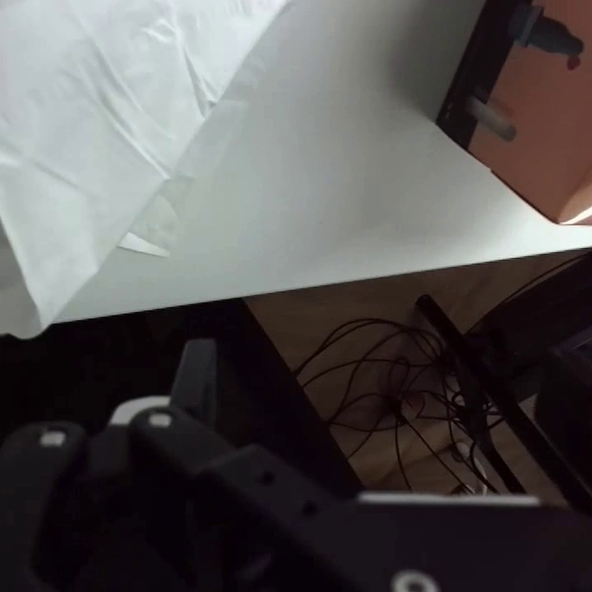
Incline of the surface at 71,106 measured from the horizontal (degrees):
1
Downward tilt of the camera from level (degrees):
43
